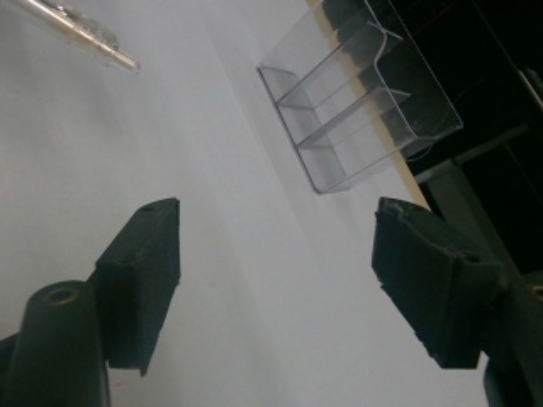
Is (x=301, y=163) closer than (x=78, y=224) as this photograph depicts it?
No

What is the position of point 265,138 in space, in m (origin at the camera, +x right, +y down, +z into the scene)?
(-0.005, -0.050, 0.281)

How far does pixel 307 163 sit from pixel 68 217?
0.617ft

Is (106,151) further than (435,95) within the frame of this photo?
No

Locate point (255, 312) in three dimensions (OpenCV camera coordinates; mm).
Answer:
(-9, 61, 204)

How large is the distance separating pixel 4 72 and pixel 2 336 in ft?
0.401

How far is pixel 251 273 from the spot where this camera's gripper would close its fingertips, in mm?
108

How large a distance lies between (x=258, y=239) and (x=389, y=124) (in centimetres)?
11.5

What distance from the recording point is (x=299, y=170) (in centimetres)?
29.4

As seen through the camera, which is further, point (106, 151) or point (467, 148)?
point (467, 148)

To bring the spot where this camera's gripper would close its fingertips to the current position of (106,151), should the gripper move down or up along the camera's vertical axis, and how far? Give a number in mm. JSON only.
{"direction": "up", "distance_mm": 33}

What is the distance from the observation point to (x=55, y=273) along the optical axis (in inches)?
5.67

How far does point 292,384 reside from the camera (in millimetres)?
200

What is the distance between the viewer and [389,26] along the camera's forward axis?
29.1 cm

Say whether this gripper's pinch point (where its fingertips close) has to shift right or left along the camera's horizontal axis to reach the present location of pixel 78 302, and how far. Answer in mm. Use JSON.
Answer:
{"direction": "left", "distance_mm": 33}

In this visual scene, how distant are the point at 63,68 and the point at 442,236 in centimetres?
19.9

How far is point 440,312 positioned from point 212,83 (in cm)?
23.5

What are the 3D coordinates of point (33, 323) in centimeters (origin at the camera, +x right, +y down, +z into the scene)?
(-3.7, 1.9, 5.5)

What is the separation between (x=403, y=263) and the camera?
8.8cm

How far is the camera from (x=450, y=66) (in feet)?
4.981

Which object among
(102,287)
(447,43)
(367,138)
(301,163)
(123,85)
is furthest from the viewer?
(447,43)

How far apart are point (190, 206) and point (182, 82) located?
0.094 m

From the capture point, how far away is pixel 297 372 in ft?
0.676

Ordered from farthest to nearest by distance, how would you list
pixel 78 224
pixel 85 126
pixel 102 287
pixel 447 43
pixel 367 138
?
pixel 447 43, pixel 367 138, pixel 85 126, pixel 78 224, pixel 102 287

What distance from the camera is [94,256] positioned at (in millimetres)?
157

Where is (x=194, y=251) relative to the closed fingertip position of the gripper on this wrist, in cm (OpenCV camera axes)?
(-4.2, 1.9, 8.2)

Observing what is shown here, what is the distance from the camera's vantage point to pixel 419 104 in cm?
28.2
